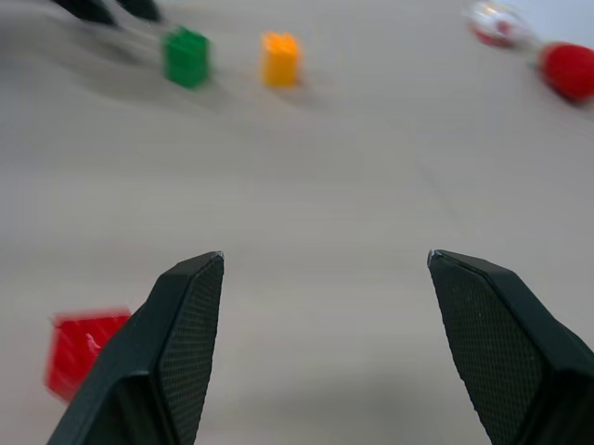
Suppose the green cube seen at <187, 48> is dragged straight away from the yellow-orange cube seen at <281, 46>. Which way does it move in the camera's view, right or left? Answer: left
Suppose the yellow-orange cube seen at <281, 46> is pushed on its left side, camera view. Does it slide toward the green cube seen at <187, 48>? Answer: no
